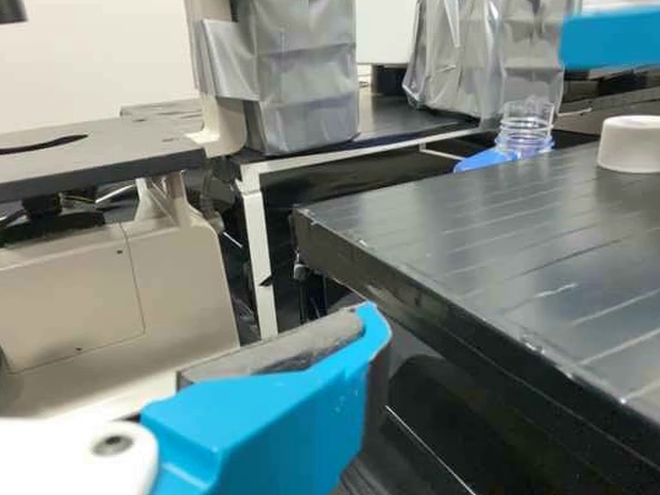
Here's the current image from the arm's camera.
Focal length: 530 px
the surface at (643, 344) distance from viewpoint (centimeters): 15.3
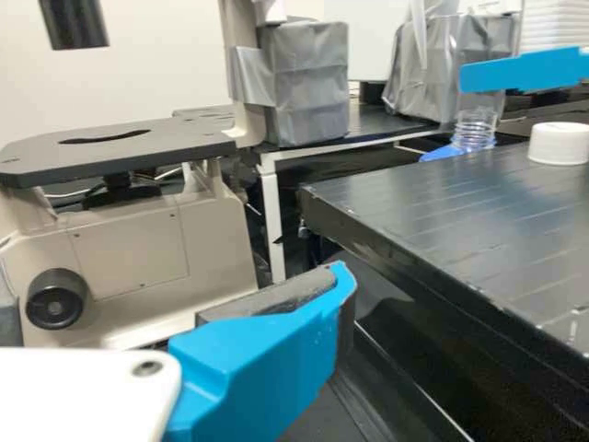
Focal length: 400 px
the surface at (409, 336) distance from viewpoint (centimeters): 33.8
